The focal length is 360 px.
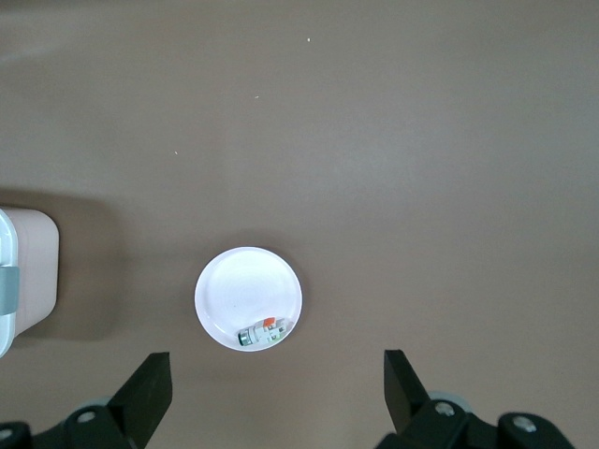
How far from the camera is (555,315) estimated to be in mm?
642

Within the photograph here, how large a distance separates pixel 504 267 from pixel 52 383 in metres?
0.837

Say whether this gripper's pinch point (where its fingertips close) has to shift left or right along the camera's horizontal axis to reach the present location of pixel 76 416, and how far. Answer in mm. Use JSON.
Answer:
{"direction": "left", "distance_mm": 54}

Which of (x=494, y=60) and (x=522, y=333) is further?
(x=522, y=333)

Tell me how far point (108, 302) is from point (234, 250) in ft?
0.822

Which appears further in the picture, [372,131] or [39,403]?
[39,403]

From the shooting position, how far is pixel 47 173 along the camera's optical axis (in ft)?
2.033

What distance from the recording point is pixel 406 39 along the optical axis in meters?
0.601

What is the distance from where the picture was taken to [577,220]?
62.7 centimetres

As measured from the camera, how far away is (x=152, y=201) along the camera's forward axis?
2.048ft

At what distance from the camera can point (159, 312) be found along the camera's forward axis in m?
0.641

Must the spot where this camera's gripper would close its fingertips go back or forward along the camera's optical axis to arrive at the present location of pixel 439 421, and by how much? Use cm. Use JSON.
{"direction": "back", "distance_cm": 6.5}

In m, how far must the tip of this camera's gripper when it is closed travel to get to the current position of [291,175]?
0.480

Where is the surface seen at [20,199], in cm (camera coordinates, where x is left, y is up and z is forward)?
(48.9, 4.6, 62.3)

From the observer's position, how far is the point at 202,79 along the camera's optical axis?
0.607 meters

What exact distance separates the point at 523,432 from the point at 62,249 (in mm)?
720

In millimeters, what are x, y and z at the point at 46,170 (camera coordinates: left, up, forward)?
(441, 95, 619)

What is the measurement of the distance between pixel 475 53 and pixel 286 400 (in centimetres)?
68.8

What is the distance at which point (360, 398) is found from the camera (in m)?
0.655

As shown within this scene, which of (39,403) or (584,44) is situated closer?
(584,44)

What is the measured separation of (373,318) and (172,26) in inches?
23.84

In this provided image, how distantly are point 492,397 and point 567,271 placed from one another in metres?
0.262

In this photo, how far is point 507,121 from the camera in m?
0.613

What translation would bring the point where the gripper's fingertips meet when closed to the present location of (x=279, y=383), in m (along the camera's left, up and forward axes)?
(0.029, -0.226, 0.488)

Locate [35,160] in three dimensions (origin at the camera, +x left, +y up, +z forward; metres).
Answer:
(0.459, 0.113, 0.618)
